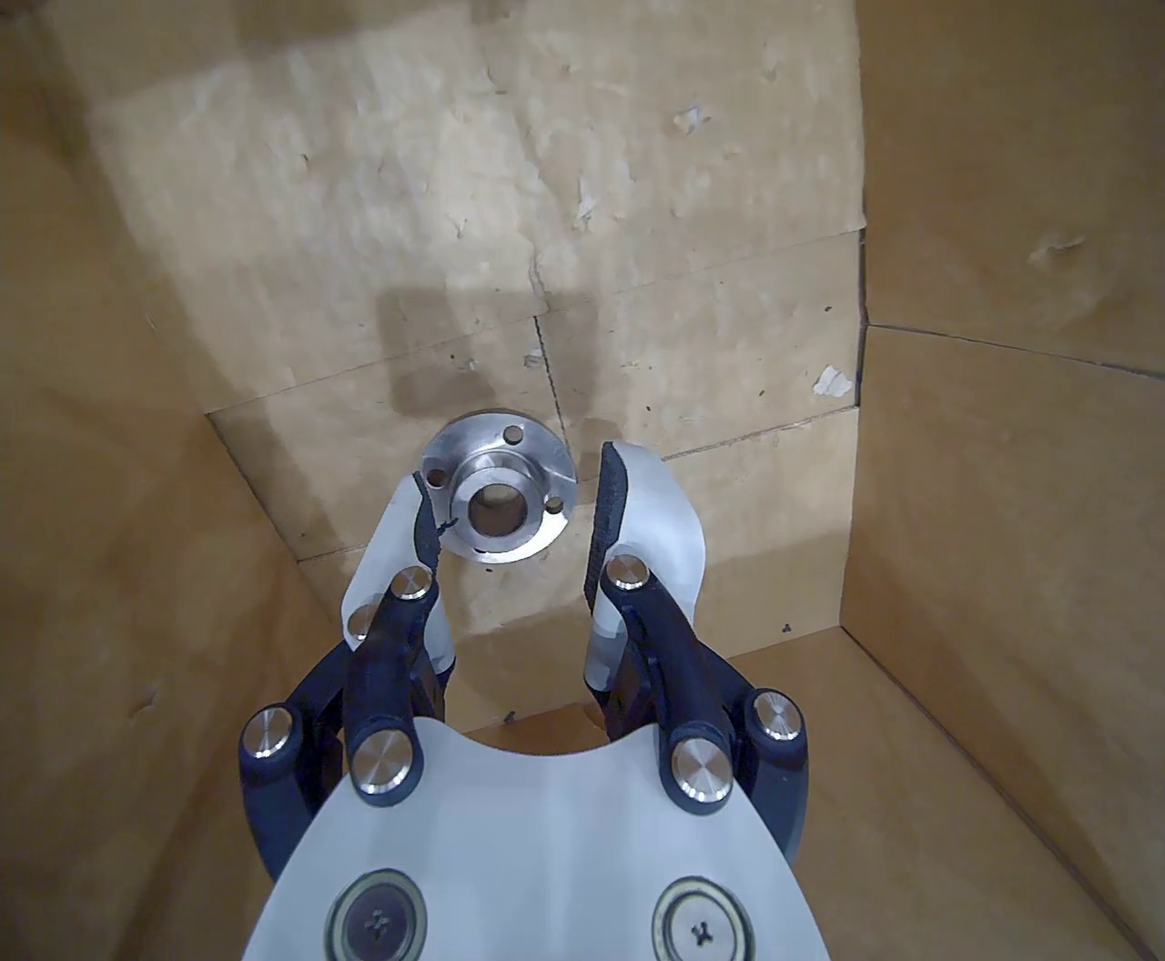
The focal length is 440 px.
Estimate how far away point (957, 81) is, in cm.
8.7
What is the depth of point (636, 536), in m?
0.095
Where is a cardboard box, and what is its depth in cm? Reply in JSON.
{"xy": [712, 345], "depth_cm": 14.4}
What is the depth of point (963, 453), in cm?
12.1
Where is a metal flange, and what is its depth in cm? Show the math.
Location: (499, 498)
Endpoints: (481, 413), (524, 558)
Size in the image = sqrt((524 - 481)^2 + (558 - 413)^2) = 151 px
Actual size ≈ 5.3 cm
Distance from the camera = focal length * actual size / size in the image = 440 * 5.3 / 151 = 15.4 cm
